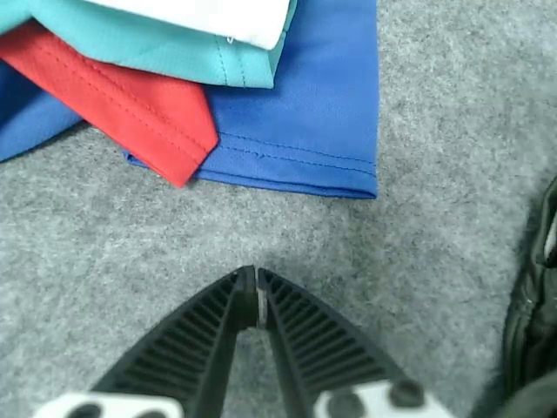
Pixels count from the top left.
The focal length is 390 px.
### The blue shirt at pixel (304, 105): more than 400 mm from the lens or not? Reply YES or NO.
NO

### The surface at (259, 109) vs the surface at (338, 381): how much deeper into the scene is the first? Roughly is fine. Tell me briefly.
Around 89 mm, I think.

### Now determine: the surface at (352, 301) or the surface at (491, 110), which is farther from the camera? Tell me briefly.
Farther: the surface at (491, 110)

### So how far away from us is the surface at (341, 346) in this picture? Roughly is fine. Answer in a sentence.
That's 88 mm.

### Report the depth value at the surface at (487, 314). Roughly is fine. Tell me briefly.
Somewhere near 173 mm.

